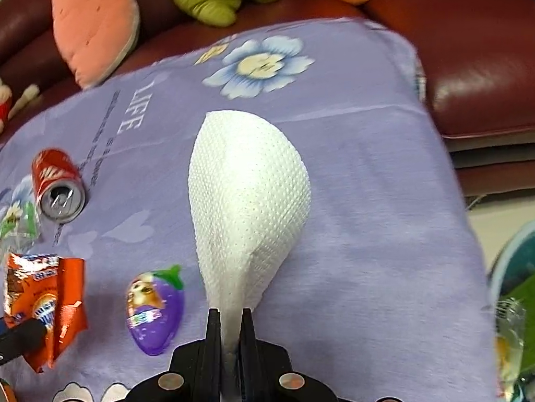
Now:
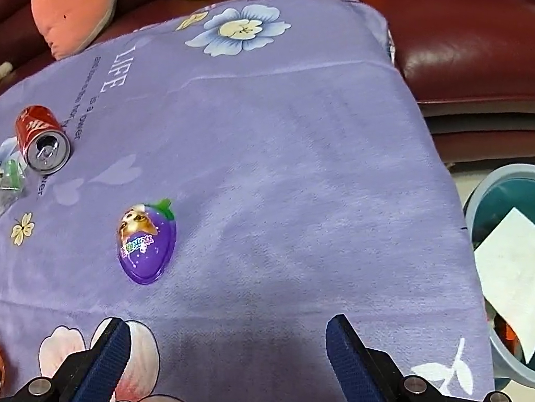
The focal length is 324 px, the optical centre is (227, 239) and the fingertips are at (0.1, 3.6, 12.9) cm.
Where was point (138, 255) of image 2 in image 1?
[145, 329]
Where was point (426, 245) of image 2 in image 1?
[443, 332]
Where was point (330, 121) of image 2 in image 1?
[352, 181]
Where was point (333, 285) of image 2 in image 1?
[341, 374]
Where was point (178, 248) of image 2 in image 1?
[186, 322]
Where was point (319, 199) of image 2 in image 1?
[333, 277]
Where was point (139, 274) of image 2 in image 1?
[146, 345]
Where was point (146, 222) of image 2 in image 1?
[153, 295]
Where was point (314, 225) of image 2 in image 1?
[327, 308]
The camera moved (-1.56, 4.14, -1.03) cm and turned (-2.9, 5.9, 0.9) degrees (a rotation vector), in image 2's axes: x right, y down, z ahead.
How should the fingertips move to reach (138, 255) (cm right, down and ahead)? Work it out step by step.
In image 1: (145, 329)
Lens distortion: small
Without the rotation = (145, 329) rotated by (2.9, -5.9, -0.9) degrees = (111, 316)
Disparity in y = 316 − 255 = 61 px
Pixels from centre = 316 − 239 = 77 px
Depth = (focal length × move down − pixels from centre × move ahead) / disparity = (324 × 4.14 − 77 × (-1.03)) / 61 = (1341.36 − (-79.31)) / 61 = 1420.67 / 61 = 23.3 cm
Right of the camera ≈ -6.6 cm
Down from the camera ≈ 1.2 cm
From the fingertips = (right, down, depth) − fingertips = (-6.6, 1.2, 23.3) − (0.1, 3.6, 12.9) = (-6.7, -2.4, 10.4) cm
Is that point where the fingertips would close? no
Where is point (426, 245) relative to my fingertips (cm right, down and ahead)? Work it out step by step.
In image 1: (443, 332)
Lens distortion: too large to triangulate
Estimated depth ≈ 18.3 cm
Right of the camera ≈ 13.1 cm
Down from the camera ≈ 0.4 cm
From the fingertips = (right, down, depth) − fingertips = (13.1, 0.4, 18.3) − (0.1, 3.6, 12.9) = (13.0, -3.2, 5.4) cm
Is that point where the fingertips would close? no
